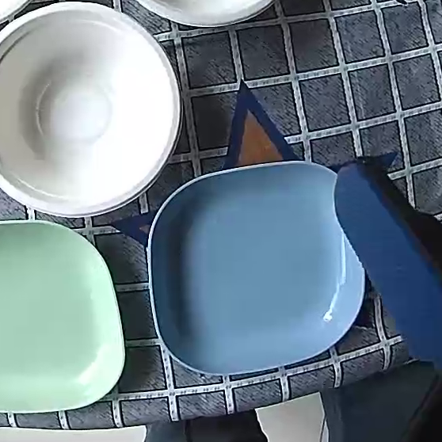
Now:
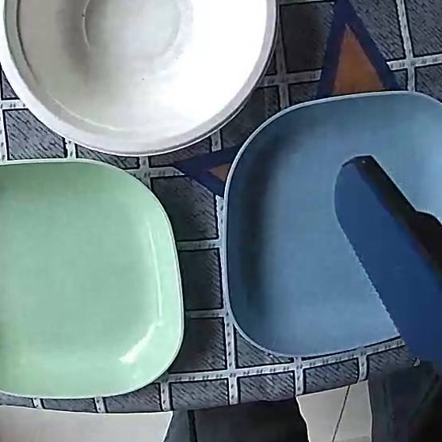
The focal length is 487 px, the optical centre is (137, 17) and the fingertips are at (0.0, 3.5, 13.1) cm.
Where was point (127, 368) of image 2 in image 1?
[81, 388]
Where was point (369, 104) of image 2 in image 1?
[271, 172]
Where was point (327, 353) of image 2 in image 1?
[252, 374]
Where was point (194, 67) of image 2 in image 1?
[121, 148]
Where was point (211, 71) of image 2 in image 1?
[135, 151]
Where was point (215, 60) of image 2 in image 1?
[137, 143]
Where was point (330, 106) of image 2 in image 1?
[236, 174]
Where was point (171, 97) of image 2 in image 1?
[104, 171]
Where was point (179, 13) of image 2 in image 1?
[110, 107]
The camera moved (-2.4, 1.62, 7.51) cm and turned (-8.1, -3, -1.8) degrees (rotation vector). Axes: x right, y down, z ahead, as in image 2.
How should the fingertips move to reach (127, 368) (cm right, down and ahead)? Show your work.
In image 1: (81, 388)
Lens distortion: too large to triangulate
Estimated depth ≈ 22.6 cm
Right of the camera ≈ -0.5 cm
Down from the camera ≈ 20.1 cm
From the fingertips = (right, down, depth) - fingertips = (-0.5, 20.1, 22.6) - (0.0, 3.5, 13.1) = (-0.5, 16.6, 9.5) cm
Would closing now pinch that exact spot? no
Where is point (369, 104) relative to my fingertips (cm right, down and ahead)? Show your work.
In image 1: (271, 172)
Lens distortion: too large to triangulate
Estimated depth ≈ 23.9 cm
Right of the camera ≈ 12.6 cm
Down from the camera ≈ 4.7 cm
From the fingertips = (right, down, depth) - fingertips = (12.6, 4.7, 23.9) - (0.0, 3.5, 13.1) = (12.6, 1.2, 10.8) cm
Would closing now pinch that exact spot? no
